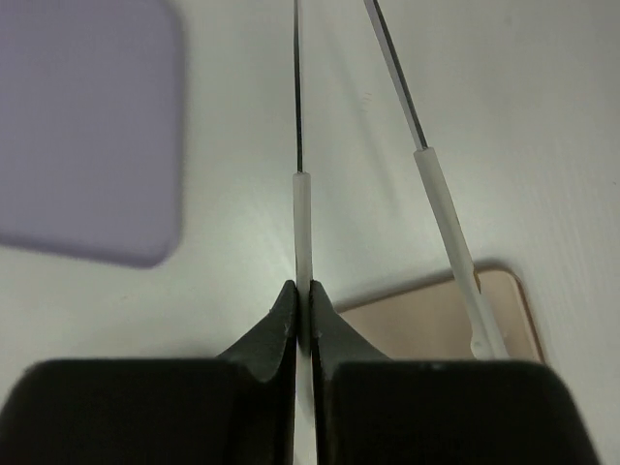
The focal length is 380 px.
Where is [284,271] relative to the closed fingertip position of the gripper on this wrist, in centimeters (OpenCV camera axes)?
(-1.9, 1.2, 17.9)

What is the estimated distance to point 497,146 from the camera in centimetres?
27.7

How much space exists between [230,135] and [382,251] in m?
0.15

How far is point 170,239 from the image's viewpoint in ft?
1.10

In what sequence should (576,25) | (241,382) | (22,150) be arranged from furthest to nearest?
1. (22,150)
2. (576,25)
3. (241,382)

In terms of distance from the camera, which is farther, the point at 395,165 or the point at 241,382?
the point at 395,165

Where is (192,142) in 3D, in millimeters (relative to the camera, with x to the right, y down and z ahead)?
(-95, -74, 309)

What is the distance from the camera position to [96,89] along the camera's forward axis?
308 mm

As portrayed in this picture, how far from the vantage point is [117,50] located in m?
0.30

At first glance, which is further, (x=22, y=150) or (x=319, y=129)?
(x=22, y=150)

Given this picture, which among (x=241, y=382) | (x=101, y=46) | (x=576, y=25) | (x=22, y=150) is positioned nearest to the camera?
(x=241, y=382)

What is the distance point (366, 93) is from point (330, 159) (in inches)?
2.17

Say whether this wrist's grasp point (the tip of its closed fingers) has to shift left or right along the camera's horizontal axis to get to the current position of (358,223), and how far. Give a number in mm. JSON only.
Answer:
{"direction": "right", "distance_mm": 43}

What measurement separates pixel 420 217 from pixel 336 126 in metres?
0.10

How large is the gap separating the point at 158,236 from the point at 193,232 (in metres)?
0.03

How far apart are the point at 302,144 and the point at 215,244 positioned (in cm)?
11.5

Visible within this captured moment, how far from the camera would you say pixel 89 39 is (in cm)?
29.8

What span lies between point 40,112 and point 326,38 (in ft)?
0.82

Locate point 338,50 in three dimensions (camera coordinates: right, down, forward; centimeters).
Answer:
(2.2, -13.3, 27.5)

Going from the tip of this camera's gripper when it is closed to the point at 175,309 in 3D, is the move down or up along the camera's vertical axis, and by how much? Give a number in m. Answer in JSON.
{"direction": "down", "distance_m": 0.051}

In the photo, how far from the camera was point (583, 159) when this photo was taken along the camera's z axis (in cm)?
27.0

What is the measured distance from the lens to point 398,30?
0.27m

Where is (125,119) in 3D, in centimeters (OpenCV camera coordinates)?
(-15.1, -9.4, 31.1)

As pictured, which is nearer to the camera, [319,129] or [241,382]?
[241,382]

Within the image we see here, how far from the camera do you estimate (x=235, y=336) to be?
0.35m

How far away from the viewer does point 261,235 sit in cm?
32.3

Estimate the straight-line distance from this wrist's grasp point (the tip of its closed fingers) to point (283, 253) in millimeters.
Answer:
176
